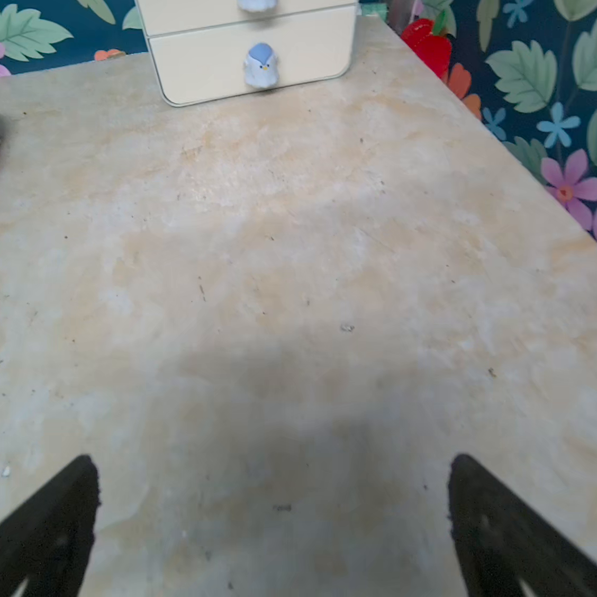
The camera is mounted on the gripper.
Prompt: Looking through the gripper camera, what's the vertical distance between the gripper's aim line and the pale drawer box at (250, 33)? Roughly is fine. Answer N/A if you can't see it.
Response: up by 12 centimetres

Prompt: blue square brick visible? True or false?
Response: false

